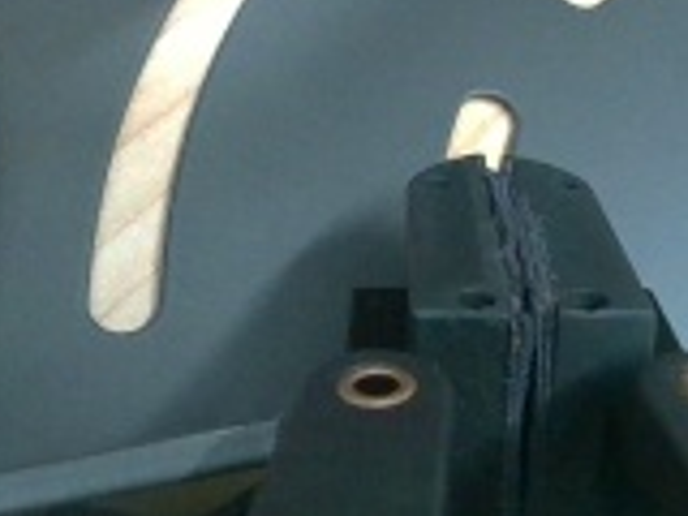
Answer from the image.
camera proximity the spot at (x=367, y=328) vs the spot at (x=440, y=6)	spot at (x=367, y=328)
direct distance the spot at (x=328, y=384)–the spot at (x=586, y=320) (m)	0.02
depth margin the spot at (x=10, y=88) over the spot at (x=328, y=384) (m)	0.05
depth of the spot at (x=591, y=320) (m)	0.07
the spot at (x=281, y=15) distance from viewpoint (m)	0.12
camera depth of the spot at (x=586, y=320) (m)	0.07
